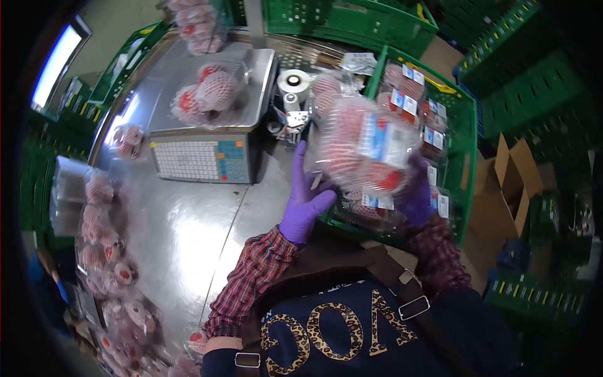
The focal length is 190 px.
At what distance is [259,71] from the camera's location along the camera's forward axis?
412mm

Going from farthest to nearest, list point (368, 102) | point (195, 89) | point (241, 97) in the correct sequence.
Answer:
point (241, 97) → point (195, 89) → point (368, 102)

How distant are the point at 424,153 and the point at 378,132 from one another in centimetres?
48.3

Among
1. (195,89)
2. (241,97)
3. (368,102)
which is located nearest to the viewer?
(368,102)

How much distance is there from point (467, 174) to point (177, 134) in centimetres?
83.3

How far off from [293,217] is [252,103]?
0.947ft

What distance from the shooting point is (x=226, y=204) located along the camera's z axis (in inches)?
20.33

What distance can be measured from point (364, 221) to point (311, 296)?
0.939 ft

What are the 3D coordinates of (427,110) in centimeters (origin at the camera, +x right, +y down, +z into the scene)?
(42.1, -30.5, 58.1)

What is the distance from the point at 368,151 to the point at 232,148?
1.075 feet

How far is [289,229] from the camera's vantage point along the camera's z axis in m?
0.265

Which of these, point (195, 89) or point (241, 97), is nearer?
point (195, 89)

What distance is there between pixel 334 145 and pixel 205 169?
14.46 inches

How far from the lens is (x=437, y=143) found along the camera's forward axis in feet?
1.841

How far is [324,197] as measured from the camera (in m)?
0.235

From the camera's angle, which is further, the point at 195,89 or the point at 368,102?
the point at 195,89

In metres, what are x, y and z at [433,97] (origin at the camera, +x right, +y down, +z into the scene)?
(0.461, -0.368, 0.576)

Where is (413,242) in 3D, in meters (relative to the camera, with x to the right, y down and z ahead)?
(0.180, 0.091, 0.307)

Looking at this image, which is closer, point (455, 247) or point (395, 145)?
point (395, 145)

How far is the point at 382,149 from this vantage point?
9.83 inches

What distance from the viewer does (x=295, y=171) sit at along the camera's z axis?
290 mm

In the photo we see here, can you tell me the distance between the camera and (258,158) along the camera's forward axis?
526 mm

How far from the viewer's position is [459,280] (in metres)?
0.243
